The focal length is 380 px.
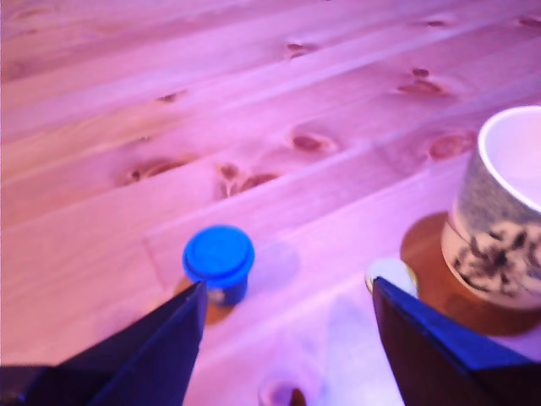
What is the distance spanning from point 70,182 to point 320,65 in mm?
250

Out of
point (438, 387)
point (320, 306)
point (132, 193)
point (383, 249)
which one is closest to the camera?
point (438, 387)

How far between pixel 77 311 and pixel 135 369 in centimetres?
16.6

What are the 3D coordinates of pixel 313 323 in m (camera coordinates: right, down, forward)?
(0.023, 0.066, 0.214)

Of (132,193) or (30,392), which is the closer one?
(30,392)

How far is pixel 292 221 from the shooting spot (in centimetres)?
25.9

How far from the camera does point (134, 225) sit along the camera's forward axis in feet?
0.850

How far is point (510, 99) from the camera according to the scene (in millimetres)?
340

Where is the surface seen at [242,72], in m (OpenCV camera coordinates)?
(-0.030, -0.131, 0.375)

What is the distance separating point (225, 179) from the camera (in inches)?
11.19

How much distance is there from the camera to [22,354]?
0.675 feet

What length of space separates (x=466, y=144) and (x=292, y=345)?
0.698ft

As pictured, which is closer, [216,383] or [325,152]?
[216,383]

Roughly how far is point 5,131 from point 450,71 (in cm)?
40.4

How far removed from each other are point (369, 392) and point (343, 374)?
1.5 centimetres

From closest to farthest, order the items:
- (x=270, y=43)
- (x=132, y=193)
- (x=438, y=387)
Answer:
(x=438, y=387)
(x=132, y=193)
(x=270, y=43)

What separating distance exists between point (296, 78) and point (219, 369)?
0.271m

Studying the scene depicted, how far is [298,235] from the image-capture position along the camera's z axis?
25.1cm

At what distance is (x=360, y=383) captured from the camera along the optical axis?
0.635 feet

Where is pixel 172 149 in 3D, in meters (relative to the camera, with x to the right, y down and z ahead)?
(-0.080, -0.046, 0.306)

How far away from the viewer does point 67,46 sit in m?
0.410

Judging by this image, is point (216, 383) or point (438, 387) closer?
point (438, 387)

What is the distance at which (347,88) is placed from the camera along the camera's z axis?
0.355m
